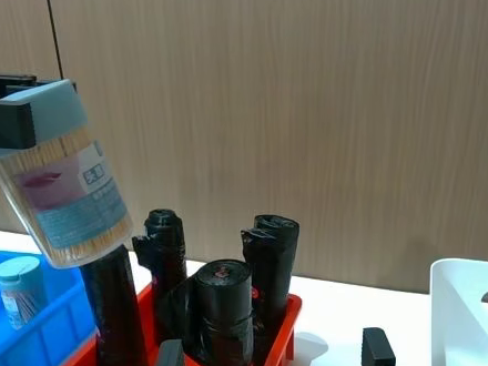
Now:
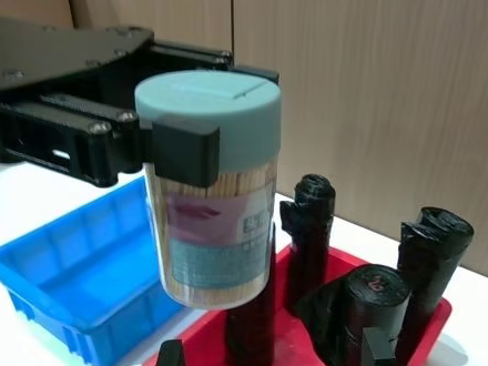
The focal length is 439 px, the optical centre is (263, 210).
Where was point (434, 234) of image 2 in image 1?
[268, 233]
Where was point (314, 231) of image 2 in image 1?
[169, 258]
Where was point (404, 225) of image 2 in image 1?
[243, 232]
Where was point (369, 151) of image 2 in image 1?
[213, 194]
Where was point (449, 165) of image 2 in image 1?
[280, 192]
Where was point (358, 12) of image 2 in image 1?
[179, 77]
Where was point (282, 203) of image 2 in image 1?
[134, 239]
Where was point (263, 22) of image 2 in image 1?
[97, 95]
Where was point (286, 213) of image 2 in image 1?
[140, 248]
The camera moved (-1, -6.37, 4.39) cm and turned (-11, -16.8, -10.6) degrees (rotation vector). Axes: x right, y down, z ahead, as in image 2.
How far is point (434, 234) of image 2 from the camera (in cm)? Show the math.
Same point in image 1: (268, 233)
Lens distortion: small
Without the rotation = (268, 233) rotated by (11, 16.8, 10.6) degrees = (405, 160)
Parallax in y = 160 - 234 = -74 px
Pixels from centre = 160 - 210 = -50 px
Depth = (focal length * move down - pixels from centre * move ahead) / parallax = (439 * (-6.37) - (-50) * 4.39) / (-74) = (-2796.43 - (-219.5)) / (-74) = -2576.93 / (-74) = 34.8 cm
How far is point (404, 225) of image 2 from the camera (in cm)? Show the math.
Same point in image 1: (243, 232)
Lens distortion: small
Without the rotation = (243, 232) rotated by (11, 16.8, 10.6) degrees = (378, 155)
Parallax in y = 155 - 225 = -70 px
Pixels from centre = 155 - 210 = -55 px
Depth = (focal length * move down - pixels from centre * move ahead) / parallax = (439 * (-6.37) - (-55) * 4.39) / (-70) = (-2796.43 - (-241.45)) / (-70) = -2554.98 / (-70) = 36.5 cm
